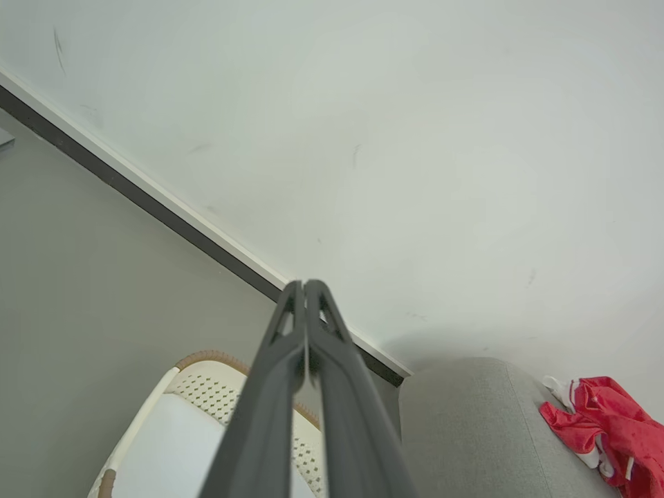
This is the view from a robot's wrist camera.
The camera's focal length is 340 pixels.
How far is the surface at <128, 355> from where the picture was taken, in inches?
around 18.9in

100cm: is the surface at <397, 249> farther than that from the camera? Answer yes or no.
no

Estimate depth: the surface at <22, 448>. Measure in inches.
around 13.0in

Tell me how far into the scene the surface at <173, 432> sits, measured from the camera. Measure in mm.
around 414mm

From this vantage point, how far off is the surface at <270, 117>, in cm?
around 55.4cm

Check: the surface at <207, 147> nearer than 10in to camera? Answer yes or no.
no

